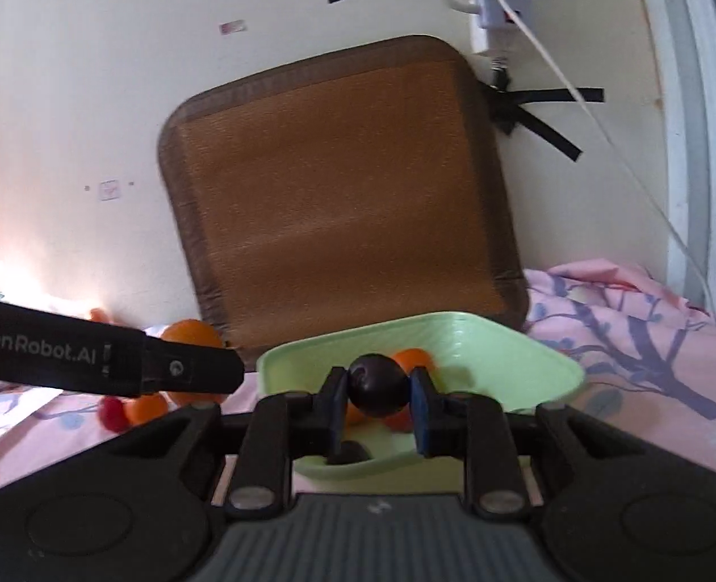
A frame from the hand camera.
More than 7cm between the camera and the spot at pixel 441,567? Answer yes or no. No
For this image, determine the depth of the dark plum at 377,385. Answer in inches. 5.3in
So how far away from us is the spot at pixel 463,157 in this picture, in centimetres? 43.5cm
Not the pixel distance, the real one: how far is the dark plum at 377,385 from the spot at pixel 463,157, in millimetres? 365mm
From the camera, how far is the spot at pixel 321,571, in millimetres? 43mm
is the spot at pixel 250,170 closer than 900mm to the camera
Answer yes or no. Yes
